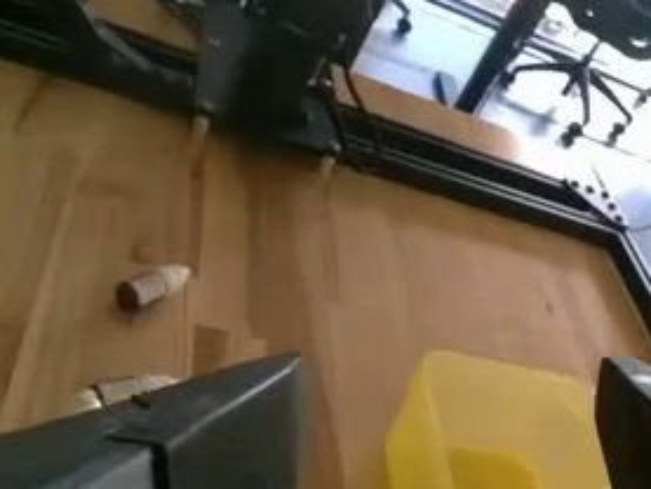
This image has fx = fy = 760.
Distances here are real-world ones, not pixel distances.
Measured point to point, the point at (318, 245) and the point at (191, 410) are 19.0 inches apart.
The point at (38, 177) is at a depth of 19.7 inches.
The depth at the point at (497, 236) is 26.7 inches.
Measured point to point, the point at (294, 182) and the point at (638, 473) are 20.9 inches apart.
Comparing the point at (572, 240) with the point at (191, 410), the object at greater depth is the point at (572, 240).
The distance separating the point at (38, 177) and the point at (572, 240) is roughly 18.9 inches.
